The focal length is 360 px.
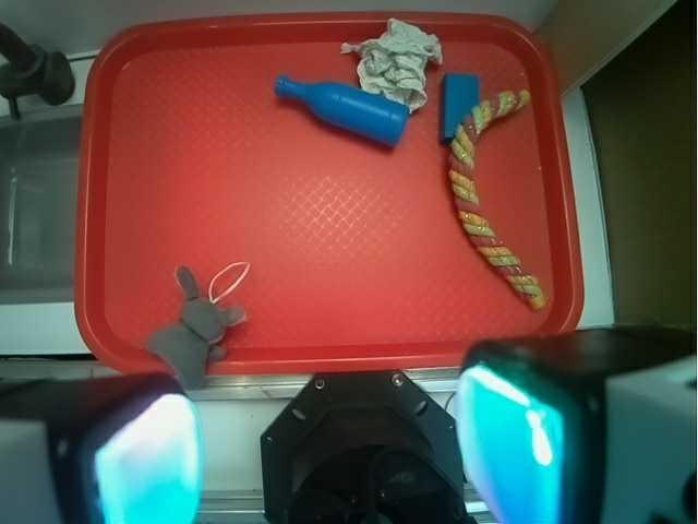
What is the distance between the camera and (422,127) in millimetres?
297

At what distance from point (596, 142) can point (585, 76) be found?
6.1 cm

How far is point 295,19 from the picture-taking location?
0.968 ft

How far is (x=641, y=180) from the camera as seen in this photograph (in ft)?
0.837

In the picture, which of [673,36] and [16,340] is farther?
[16,340]

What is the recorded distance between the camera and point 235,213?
11.50 inches

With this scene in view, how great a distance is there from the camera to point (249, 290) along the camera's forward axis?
286 millimetres

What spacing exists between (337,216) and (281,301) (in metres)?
0.081

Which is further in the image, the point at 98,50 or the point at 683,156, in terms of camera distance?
the point at 98,50

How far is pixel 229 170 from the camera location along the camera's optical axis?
29.5 cm

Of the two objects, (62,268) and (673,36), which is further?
(62,268)

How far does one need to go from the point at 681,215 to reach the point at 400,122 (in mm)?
208

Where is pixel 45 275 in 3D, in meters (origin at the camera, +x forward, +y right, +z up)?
(0.290, -0.243, -0.007)

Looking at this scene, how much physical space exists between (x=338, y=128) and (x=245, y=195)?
0.095 metres

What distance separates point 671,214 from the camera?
232 millimetres

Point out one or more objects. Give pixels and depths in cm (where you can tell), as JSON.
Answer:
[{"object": "blue bottle", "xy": [347, 109], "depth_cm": 27.1}, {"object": "crumpled white cloth", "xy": [395, 57], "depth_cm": 27.6}, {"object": "braided rope", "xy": [470, 206]}, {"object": "red tray", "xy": [143, 131], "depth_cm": 29.9}, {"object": "grey plush bunny", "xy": [194, 329], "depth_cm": 25.7}, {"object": "flat blue block", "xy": [458, 106], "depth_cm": 28.7}]

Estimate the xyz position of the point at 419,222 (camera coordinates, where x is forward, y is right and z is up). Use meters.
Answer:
(0.291, 0.071, 0.036)

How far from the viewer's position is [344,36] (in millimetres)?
302
